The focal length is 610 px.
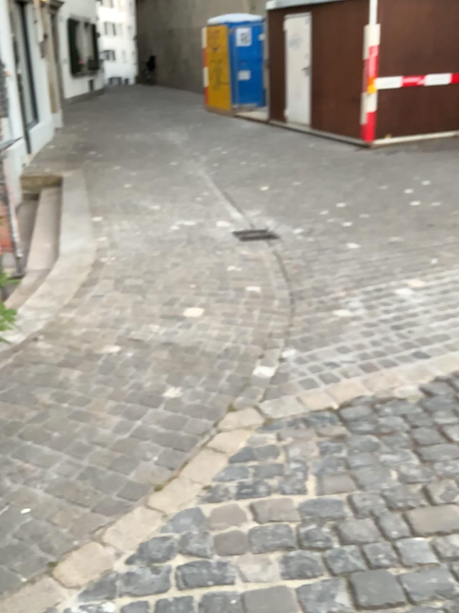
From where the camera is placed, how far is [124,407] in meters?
2.88

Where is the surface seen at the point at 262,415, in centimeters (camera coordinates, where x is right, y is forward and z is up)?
(15, 284, -51)

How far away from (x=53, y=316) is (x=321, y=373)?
1761 millimetres

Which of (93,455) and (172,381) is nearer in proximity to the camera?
(93,455)

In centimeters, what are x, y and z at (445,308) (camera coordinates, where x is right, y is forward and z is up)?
(140, 390, -1)

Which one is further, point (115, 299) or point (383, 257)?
point (383, 257)

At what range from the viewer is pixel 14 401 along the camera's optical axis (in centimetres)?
293

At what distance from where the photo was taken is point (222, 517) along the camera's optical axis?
2186 mm

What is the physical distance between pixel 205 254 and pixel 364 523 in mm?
3141

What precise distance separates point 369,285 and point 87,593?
3015mm

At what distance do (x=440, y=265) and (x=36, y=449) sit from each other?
3.33 meters

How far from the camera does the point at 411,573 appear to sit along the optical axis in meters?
1.91

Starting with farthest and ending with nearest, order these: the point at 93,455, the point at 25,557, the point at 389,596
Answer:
the point at 93,455, the point at 25,557, the point at 389,596

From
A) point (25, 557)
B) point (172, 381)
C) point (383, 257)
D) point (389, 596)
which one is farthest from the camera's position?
point (383, 257)

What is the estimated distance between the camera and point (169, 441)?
2.63 m

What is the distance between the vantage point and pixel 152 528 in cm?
213

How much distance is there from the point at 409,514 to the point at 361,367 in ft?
3.79

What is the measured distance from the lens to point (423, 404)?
9.40 ft

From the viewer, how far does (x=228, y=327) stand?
373 centimetres

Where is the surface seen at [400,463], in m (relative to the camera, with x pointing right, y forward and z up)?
(0.69, 2.45, -0.63)

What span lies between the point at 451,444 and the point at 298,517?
0.80m

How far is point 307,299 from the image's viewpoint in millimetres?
4124
